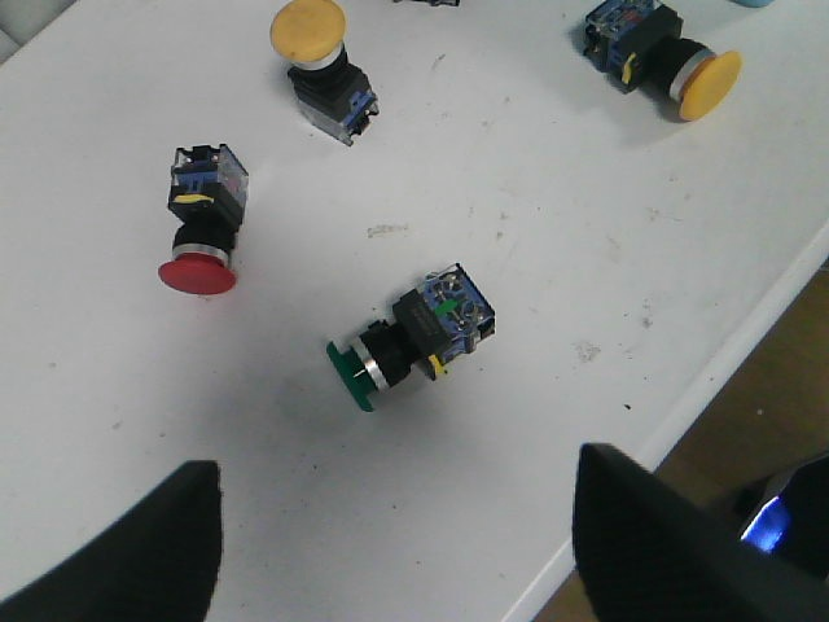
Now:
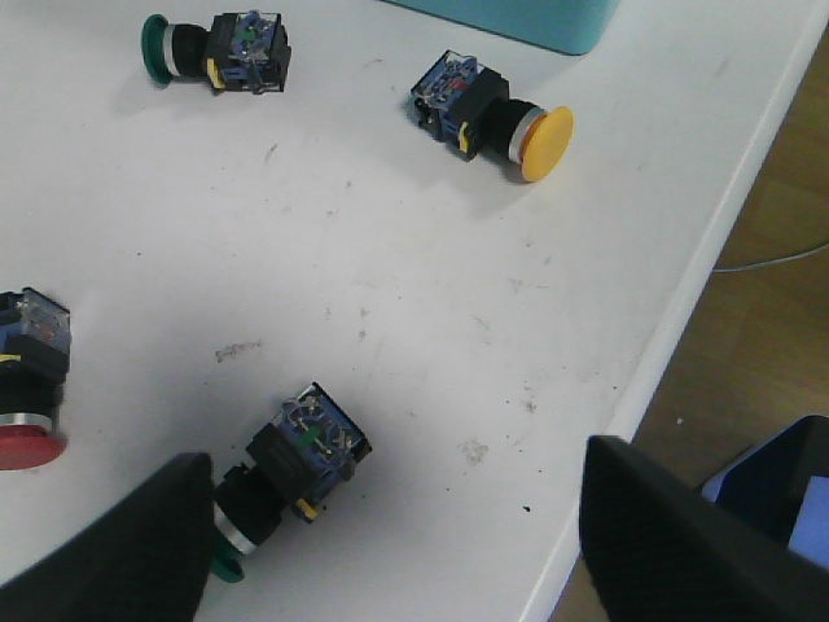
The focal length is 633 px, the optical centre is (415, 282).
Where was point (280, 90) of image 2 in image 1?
[455, 4]
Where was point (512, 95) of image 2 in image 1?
[683, 34]
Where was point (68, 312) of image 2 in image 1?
[247, 175]
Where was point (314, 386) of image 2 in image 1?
[456, 267]
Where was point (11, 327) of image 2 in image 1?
[207, 174]
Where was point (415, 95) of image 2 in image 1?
[588, 22]
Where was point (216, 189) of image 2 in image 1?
[386, 88]
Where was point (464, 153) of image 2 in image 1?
[624, 84]
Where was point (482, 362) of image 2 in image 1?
[607, 276]
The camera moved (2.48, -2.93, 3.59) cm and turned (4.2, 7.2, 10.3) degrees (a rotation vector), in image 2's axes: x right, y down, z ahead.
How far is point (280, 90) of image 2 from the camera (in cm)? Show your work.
Match in image 1: (455, 4)
Lens distortion: small
With the camera's turn undone = (455, 4) rotated by (-4.2, -7.2, -10.3) degrees = (331, 61)
Shift in x = 331 - 280 = 51 px
Pixels from centre = 331 - 415 = -84 px
Depth = (focal length * move right - pixels from centre * move ahead) / shift = (633 * 2.48 - (-84) * 3.59) / 51 = (1569.84 - (-301.56)) / 51 = 1871.4 / 51 = 36.7 cm
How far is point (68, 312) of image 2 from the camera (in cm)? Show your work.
Match in image 1: (247, 175)
Lens distortion: small
With the camera's turn undone = (247, 175) rotated by (-4.2, -7.2, -10.3) degrees = (147, 258)
Shift in x = 147 - 68 = 79 px
Pixels from centre = 147 - 415 = -268 px
Depth = (focal length * move right - pixels from centre * move ahead) / shift = (633 * 2.48 - (-268) * 3.59) / 79 = (1569.84 - (-962.12)) / 79 = 2531.96 / 79 = 32.1 cm
